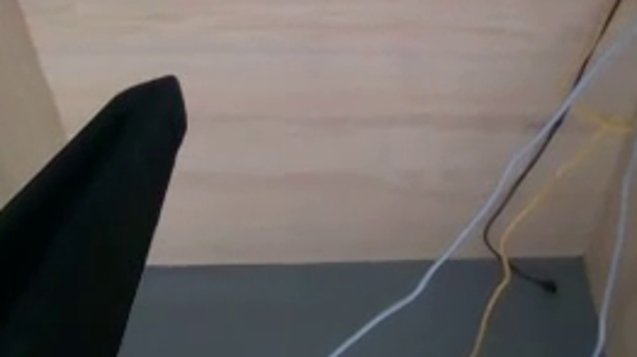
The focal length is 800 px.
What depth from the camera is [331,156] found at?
1.093m

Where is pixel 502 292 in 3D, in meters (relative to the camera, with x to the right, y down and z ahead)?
(0.280, 0.175, 1.190)

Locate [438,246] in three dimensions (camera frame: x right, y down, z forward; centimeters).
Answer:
(19.0, 10.7, 123.4)

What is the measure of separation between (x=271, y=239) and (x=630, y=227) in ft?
1.740

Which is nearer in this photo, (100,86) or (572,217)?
(100,86)

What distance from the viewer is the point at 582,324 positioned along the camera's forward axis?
115.6 cm

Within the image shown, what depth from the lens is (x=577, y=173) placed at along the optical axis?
1090 mm

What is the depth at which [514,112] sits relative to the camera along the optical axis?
1010mm

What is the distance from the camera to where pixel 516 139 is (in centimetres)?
104.8

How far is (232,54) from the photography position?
96.5cm

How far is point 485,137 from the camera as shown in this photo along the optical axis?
1.048 metres

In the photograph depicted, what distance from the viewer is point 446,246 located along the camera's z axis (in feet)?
4.052

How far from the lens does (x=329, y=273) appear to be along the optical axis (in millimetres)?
1228

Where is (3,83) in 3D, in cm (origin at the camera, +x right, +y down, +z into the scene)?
(-32.4, -10.0, 88.2)

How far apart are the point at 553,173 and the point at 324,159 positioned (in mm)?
321

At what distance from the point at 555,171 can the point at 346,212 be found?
30.9 cm

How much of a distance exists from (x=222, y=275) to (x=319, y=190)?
0.695ft

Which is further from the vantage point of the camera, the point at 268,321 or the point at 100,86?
the point at 268,321

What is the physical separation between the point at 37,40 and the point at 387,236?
0.557m

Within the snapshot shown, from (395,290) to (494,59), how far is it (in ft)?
1.372
